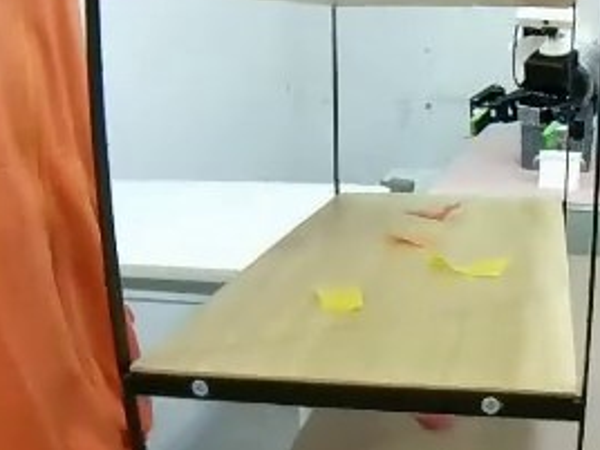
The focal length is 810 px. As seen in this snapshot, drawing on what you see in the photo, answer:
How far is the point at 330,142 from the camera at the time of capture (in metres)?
3.657

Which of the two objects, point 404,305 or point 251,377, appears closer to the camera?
point 251,377

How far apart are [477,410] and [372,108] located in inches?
130.72

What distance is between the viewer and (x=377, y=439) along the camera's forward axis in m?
0.602

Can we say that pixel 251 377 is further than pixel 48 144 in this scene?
No

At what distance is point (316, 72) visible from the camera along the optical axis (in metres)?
3.575

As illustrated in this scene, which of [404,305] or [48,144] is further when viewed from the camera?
[48,144]

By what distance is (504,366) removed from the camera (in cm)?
33.5

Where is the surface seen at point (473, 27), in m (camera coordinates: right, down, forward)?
(0.721, -0.872, 3.399)

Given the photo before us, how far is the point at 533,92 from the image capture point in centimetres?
94.1

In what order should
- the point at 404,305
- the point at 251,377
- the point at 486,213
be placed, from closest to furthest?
the point at 251,377 < the point at 404,305 < the point at 486,213

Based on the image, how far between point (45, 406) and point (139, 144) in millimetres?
1747

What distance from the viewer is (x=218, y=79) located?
2760mm

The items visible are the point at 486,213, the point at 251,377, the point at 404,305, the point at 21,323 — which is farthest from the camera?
the point at 486,213

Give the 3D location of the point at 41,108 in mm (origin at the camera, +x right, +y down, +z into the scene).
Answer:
(-204, -95, 614)

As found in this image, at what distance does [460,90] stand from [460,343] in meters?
3.240

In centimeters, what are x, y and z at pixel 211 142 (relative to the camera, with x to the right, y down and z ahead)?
(-30.3, -28.3, 272.9)

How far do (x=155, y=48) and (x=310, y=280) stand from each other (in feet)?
6.449

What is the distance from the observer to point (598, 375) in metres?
0.686

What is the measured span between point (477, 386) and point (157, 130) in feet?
7.009

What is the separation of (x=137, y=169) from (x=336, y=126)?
139.4 cm

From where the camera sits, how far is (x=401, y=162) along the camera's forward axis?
3.608m

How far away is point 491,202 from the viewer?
645 millimetres
